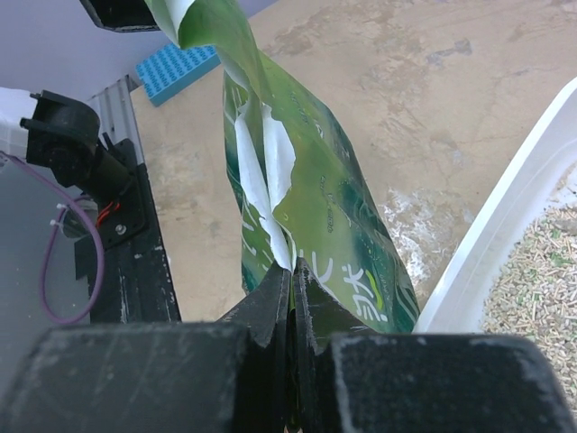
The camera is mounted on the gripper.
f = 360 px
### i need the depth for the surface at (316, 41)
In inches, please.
21.7

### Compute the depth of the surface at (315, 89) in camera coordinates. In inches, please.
19.4

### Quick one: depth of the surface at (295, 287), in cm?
10.6

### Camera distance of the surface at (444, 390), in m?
0.031

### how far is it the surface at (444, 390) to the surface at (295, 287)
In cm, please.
7.7

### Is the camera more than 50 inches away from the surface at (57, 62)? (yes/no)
no

